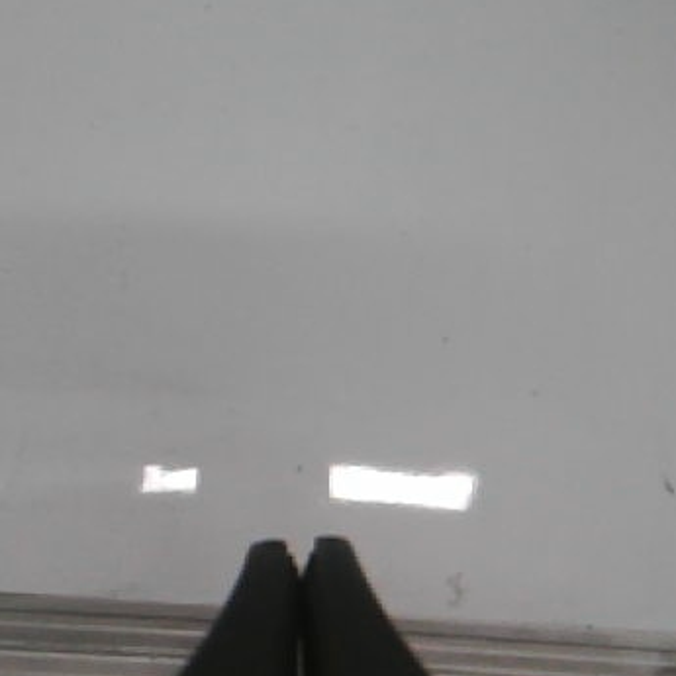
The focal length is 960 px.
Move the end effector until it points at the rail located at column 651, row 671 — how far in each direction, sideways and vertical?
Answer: The in-plane displacement between the gripper axis and the rail located at column 651, row 671 amounts to 58 mm right and 37 mm down.
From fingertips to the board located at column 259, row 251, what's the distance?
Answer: Measured at the fingertips, my distance to the board located at column 259, row 251 is 69 mm.
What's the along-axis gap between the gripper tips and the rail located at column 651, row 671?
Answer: The remaining forward travel before the fingers are even with the rail located at column 651, row 671 is 34 mm.
